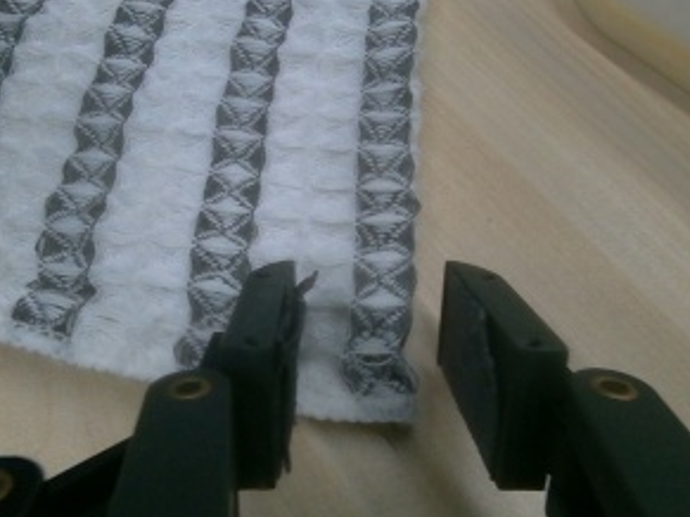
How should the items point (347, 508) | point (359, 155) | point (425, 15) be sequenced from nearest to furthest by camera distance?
point (347, 508)
point (359, 155)
point (425, 15)

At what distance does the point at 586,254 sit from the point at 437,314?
0.04 metres

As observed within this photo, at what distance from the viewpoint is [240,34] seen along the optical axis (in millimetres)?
143

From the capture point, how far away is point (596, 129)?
139 millimetres

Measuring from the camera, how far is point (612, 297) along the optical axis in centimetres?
11.9

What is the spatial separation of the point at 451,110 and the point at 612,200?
0.152ft

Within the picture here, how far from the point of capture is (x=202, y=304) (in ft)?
0.35

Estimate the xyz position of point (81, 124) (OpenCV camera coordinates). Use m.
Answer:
(-0.067, -0.034, 0.129)

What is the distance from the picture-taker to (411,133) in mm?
131

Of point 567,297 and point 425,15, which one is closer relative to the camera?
point 567,297

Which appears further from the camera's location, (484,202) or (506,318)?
(484,202)

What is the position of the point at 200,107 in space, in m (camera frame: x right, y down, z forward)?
(-0.037, -0.039, 0.132)

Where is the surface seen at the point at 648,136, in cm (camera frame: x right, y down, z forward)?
(7.9, -3.2, 13.8)

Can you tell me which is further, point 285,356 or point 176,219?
point 176,219

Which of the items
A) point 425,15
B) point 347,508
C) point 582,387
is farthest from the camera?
point 425,15

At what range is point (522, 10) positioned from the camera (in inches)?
6.14

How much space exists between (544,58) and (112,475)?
0.483 ft

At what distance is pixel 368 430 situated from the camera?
105mm

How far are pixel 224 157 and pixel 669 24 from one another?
12.0 centimetres

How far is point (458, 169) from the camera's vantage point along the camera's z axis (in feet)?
0.43

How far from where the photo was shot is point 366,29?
0.476ft

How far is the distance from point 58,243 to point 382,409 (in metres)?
0.08
